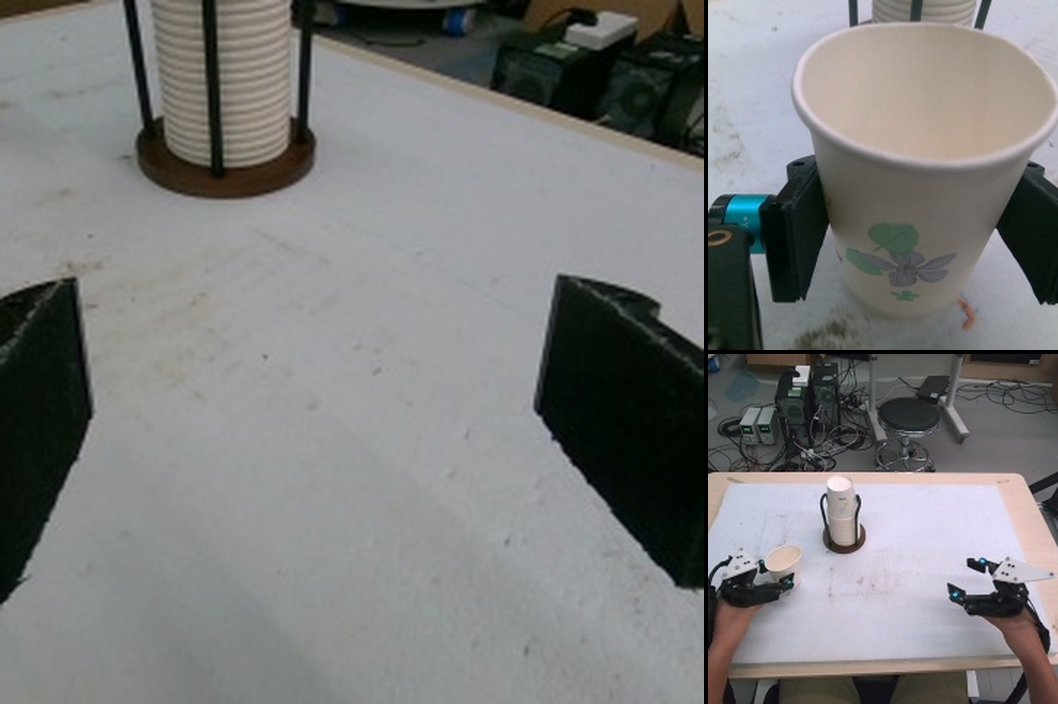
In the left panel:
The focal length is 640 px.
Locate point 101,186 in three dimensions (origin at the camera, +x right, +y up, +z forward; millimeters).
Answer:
(-141, 93, 342)

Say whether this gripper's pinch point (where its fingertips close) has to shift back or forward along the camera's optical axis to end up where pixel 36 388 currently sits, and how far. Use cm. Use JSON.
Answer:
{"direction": "back", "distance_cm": 2.6}

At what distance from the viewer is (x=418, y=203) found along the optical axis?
14.12 inches

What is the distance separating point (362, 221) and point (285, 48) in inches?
3.92

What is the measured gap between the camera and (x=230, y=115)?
32.8 centimetres

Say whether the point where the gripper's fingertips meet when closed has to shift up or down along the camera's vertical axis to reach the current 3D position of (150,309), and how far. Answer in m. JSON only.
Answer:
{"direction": "up", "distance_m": 0.025}

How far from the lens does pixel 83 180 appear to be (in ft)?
1.136

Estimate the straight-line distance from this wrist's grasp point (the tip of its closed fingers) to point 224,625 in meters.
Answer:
0.097

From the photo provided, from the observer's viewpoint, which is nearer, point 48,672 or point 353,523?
point 48,672

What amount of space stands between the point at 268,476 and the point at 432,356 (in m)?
0.090

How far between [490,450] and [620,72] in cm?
167.5

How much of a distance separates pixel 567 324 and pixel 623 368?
16 mm

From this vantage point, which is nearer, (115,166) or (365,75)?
(115,166)

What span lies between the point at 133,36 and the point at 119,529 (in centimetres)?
27.1

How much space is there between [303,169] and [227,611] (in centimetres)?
26.2

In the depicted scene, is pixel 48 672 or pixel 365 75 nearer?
pixel 48 672

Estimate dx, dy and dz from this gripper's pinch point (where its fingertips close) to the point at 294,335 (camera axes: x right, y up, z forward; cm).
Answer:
(-1.7, 1.3, 15.3)

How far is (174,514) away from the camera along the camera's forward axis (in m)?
0.196

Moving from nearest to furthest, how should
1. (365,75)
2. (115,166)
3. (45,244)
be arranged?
(45,244) → (115,166) → (365,75)

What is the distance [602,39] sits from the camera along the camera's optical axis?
1585mm

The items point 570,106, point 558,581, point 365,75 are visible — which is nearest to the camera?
point 558,581

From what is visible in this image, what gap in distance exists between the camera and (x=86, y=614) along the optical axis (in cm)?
17.0

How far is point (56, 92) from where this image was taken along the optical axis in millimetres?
438

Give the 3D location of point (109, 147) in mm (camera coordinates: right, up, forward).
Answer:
(-150, 127, 380)

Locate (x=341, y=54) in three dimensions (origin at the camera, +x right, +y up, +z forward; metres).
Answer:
(-0.010, 0.250, 0.537)

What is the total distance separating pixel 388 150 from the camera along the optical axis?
1.326 ft

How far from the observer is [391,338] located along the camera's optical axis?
0.271m
